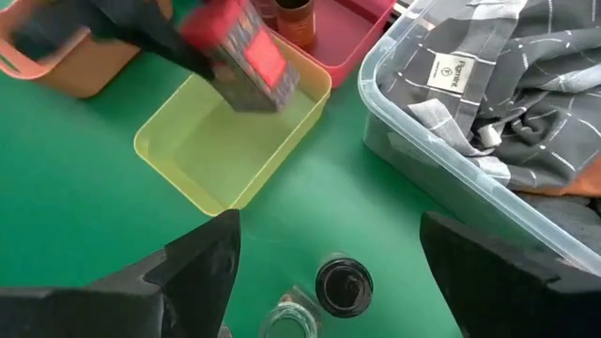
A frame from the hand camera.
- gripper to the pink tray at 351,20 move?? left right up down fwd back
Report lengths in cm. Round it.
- 5 cm to the right; 10 cm up; 34 cm forward
